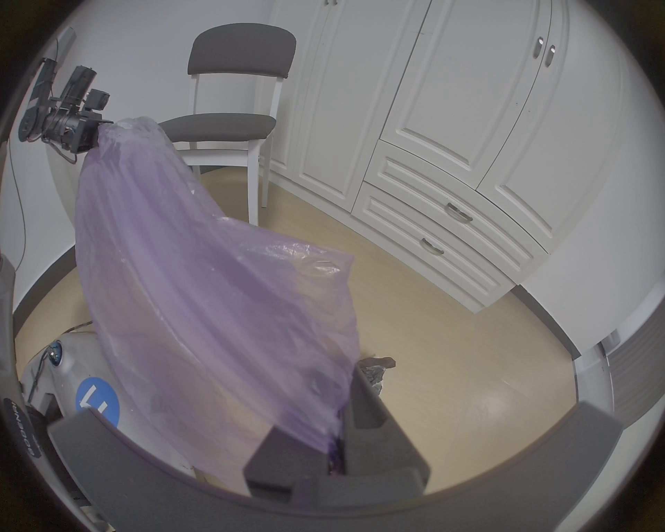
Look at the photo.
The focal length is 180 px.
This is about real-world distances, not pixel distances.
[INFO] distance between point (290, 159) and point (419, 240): 771mm
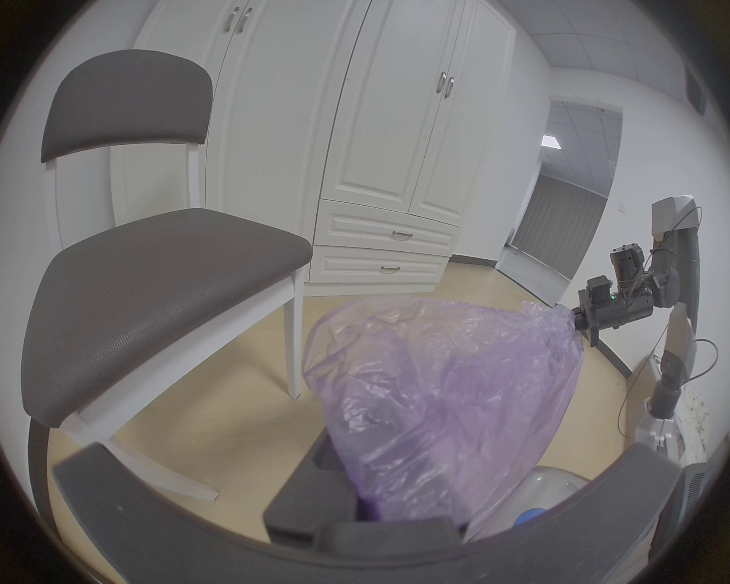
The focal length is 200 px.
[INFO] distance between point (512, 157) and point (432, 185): 1643mm
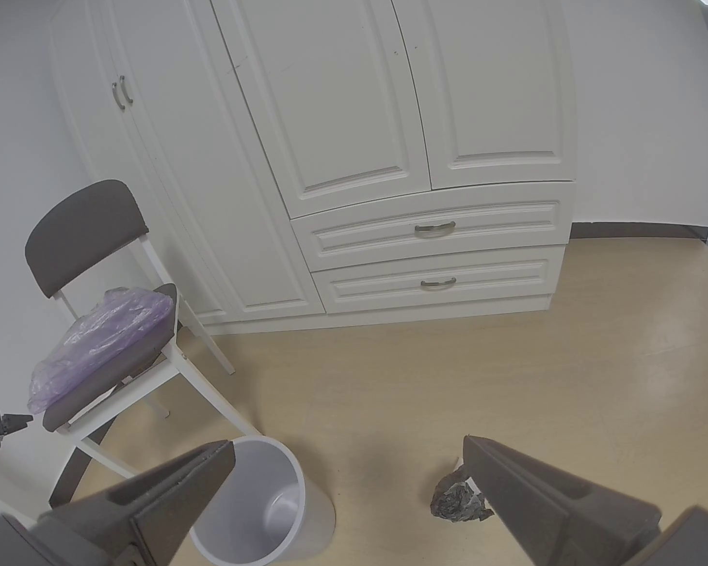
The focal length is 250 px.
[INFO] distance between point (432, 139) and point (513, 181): 231mm
